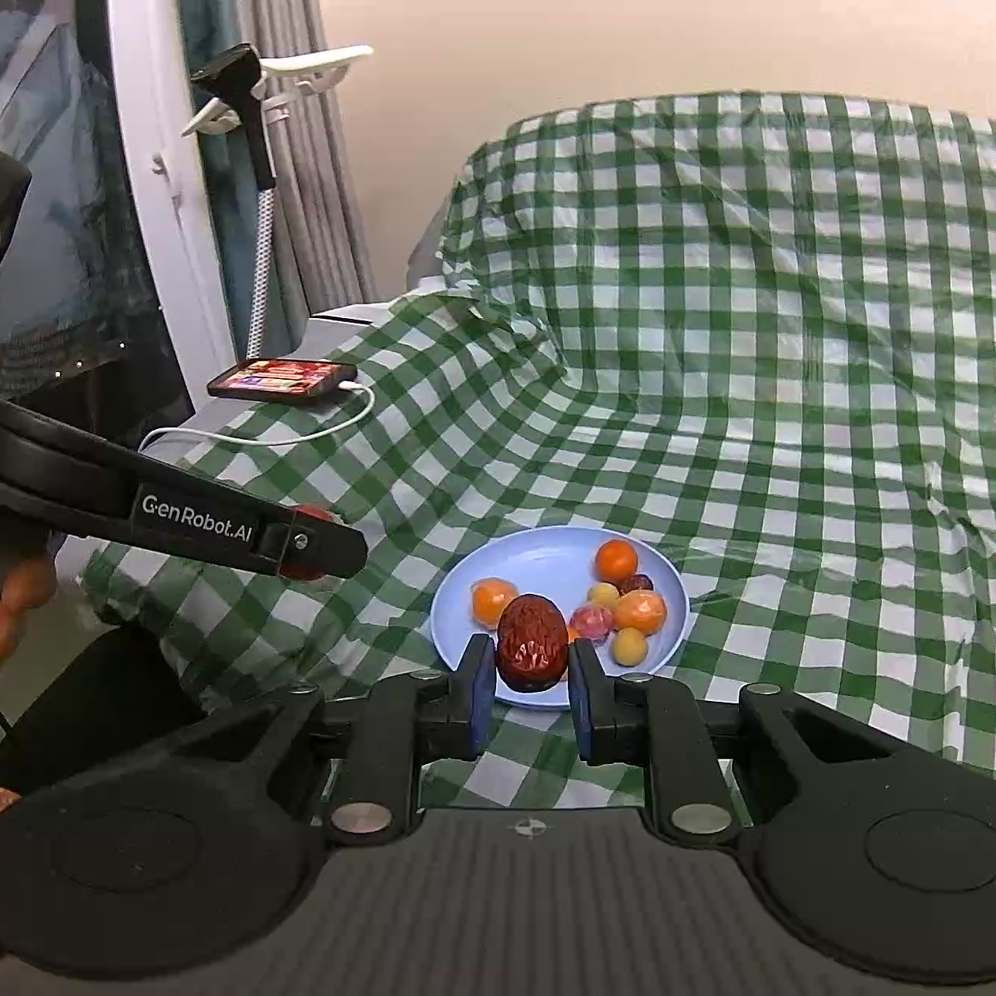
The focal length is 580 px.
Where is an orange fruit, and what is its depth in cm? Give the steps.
Pixel: (638, 610)
Endpoints: (615, 605), (666, 616)
Size in pixels = √((666 − 615)² + (616 − 605)²) = 52 px
Real size ≈ 3.9 cm
Depth = focal length × real size ÷ size in pixels = 580 × 3.9 ÷ 52 = 43.5 cm
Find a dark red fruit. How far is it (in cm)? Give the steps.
Pixel: (531, 655)
Endpoints: (498, 643), (567, 643)
Size in pixels = 567 − 498 = 69 px
Real size ≈ 1.6 cm
Depth = focal length × real size ÷ size in pixels = 580 × 1.6 ÷ 69 = 13.4 cm
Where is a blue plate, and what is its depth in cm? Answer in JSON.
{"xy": [548, 561], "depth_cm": 50.7}
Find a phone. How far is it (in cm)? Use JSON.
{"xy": [274, 380], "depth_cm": 51.7}
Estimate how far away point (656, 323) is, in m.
0.713
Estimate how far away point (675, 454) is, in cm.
64.2
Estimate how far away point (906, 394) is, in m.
0.583
